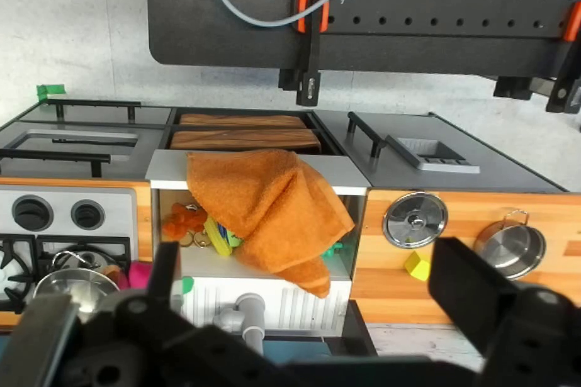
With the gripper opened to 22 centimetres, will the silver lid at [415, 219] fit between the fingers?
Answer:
Yes
